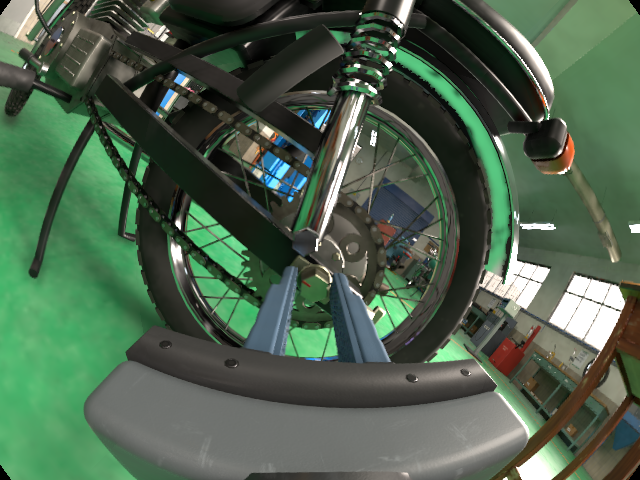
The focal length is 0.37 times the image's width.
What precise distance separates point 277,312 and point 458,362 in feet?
0.30

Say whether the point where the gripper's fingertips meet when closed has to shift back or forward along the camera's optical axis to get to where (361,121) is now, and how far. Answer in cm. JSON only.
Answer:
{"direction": "back", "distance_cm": 3.0}

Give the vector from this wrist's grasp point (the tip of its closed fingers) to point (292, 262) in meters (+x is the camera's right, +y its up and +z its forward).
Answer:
(-0.020, 0.017, 0.011)

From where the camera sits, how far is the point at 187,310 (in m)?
0.33

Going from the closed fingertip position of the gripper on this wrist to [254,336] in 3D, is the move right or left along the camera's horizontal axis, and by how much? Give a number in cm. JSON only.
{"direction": "left", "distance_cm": 2.3}

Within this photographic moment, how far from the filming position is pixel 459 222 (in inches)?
12.28

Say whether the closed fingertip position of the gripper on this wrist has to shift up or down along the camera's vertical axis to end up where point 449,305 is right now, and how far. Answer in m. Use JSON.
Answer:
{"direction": "down", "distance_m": 0.068}

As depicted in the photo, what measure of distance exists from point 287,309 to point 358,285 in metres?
0.16

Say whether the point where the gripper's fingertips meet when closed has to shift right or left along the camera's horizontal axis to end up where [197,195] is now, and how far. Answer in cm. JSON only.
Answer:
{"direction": "left", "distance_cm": 11.3}

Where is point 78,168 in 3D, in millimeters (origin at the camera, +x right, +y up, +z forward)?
(-822, 243, 471)

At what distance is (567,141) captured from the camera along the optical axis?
0.16 metres

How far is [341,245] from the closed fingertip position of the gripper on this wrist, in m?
0.07

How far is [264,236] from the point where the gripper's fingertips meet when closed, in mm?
61

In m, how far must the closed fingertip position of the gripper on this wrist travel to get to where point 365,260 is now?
0.12

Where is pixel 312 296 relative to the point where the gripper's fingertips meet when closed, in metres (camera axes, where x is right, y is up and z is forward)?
(-0.001, -0.010, -0.009)

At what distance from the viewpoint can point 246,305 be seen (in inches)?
25.51

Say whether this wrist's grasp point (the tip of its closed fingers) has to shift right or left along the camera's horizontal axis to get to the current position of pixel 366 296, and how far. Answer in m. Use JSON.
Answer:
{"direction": "right", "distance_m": 0.060}

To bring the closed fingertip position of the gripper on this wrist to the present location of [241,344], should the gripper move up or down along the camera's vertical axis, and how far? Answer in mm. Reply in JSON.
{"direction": "down", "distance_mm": 142}

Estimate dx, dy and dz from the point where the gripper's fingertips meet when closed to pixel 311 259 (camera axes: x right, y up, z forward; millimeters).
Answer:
(-2, 20, 10)

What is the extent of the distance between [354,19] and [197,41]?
0.23m
